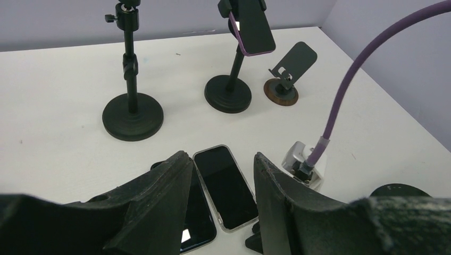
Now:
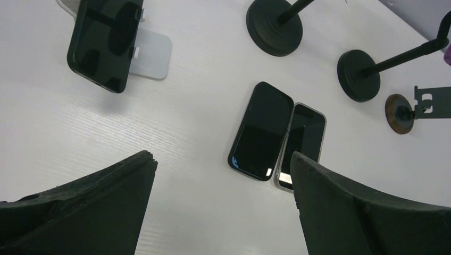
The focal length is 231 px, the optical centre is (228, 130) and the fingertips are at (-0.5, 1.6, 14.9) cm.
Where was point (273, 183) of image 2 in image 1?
[222, 231]
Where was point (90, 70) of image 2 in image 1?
out of view
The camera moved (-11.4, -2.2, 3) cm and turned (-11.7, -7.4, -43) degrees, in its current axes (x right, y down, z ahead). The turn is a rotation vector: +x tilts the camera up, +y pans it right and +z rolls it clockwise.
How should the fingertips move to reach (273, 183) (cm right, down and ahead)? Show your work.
Same point in image 1: (222, 231)
Lens distortion: small
Corrected for the turn = (222, 231) rotated by (11.7, 7.4, 43) degrees = (202, 164)
Parallax in x = 202 - 273 = -71 px
Pixels from centre = 202 - 228 = -26 px
Depth = (focal length * move right - pixels from centre * move ahead) / parallax = (231 * (-11.4) - (-26) * 3) / (-71) = (-2633.4 - (-78)) / (-71) = -2555.4 / (-71) = 36.0 cm
Right of the camera = (x - centre x) * depth / focal length = (273 - 228) * 36.0 / 231 = 7.0 cm
Down from the camera = (y - centre y) * depth / focal length = (183 - 130) * 36.0 / 231 = 8.3 cm
From the fingertips = (right, down, depth) - fingertips = (7.0, 8.3, 36.0) - (-0.5, 1.6, 14.9) = (7.5, 6.7, 21.1) cm
Would closing now pinch that exact spot? no
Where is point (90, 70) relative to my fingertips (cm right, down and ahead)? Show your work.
Same point in image 1: out of view, so can't triangulate
Depth by eye ≈ 20.4 cm
Right of the camera = (x - centre x) * depth / focal length = (90 - 228) * 20.4 / 231 = -12.2 cm
Down from the camera = (y - centre y) * depth / focal length = (70 - 130) * 20.4 / 231 = -5.3 cm
From the fingertips = (right, down, depth) - fingertips = (-12.2, -5.3, 20.4) - (-0.5, 1.6, 14.9) = (-11.7, -6.9, 5.5) cm
Would closing now pinch that exact spot? no
